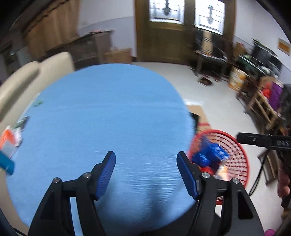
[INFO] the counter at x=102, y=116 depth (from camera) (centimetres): 30.9
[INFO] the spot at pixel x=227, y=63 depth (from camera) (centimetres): 161.7
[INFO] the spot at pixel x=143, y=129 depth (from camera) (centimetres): 27.5
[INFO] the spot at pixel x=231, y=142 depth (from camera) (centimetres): 31.4
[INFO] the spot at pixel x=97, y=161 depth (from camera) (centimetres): 21.9
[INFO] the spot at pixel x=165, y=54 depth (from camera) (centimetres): 219.4
